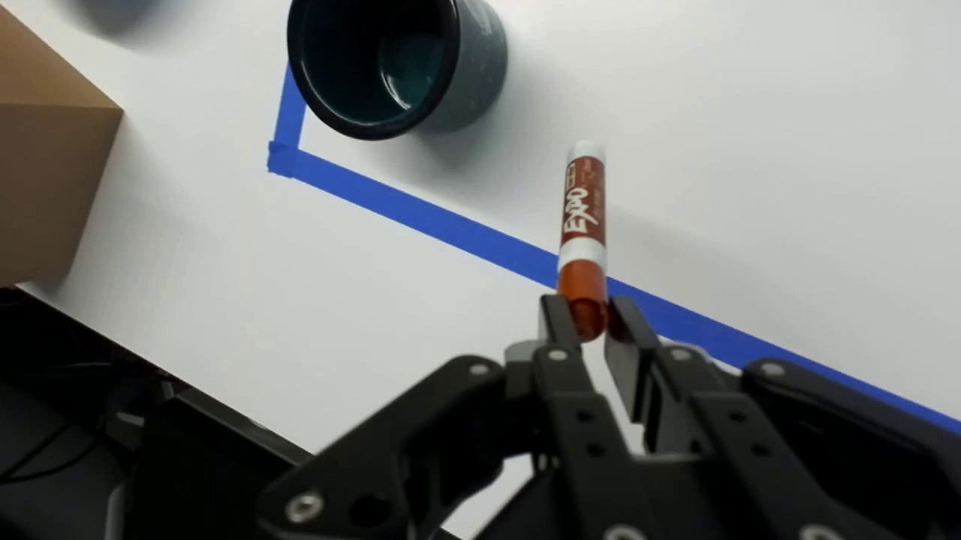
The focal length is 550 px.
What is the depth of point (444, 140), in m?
0.39
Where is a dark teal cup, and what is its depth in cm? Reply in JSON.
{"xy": [399, 62], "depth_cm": 37.0}
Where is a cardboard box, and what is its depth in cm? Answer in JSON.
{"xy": [58, 113], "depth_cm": 43.7}
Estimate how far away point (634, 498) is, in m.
0.08
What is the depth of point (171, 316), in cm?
53.3
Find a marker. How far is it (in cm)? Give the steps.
Pixel: (582, 259)
Endpoints: (561, 241), (605, 241)
Span in the image = 605 − 561 = 44 px
Physical span ≈ 1.6 cm
Depth = focal length × physical span / span in the image = 550 × 1.6 / 44 = 20.0 cm
